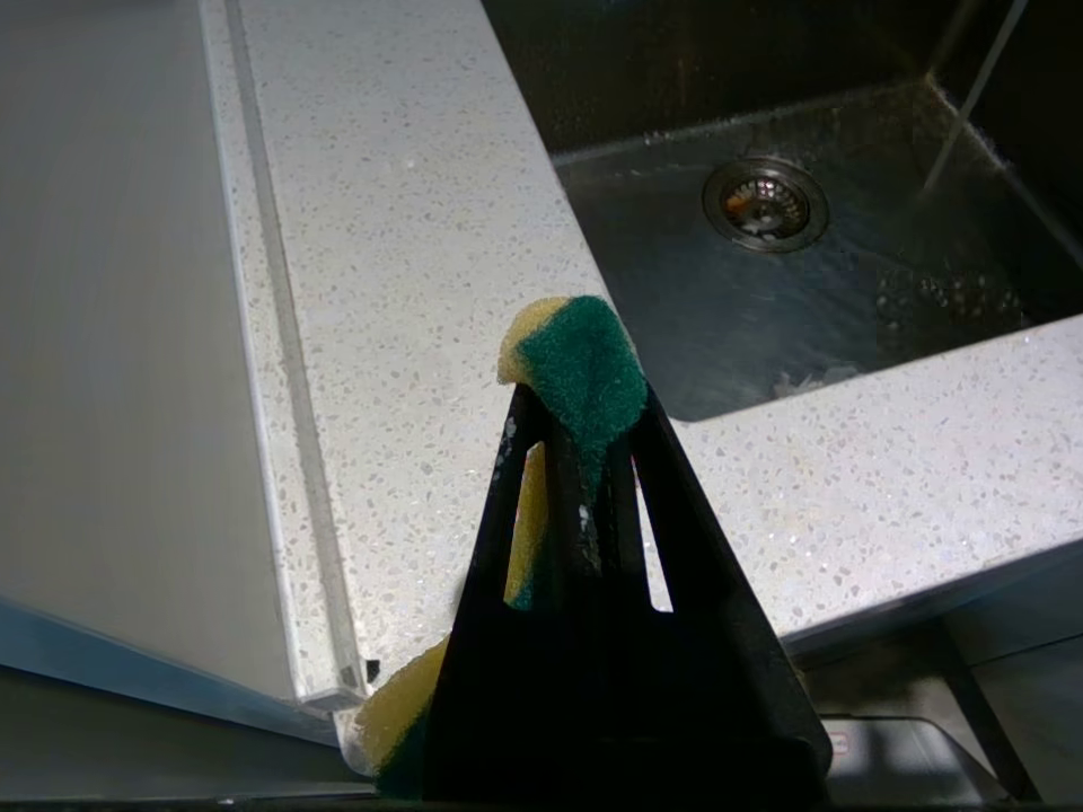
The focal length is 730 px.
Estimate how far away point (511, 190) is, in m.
0.417
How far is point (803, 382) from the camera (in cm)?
62.0
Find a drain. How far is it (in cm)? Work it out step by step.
Location: (764, 201)
Edges: (703, 205), (826, 205)
Apparent span = 826 − 703 = 123 px
Real span ≈ 12.0 cm
Distance from the camera = focal length × real span ÷ apparent span = 730 × 12.0 ÷ 123 = 71.2 cm
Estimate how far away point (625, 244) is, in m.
0.688
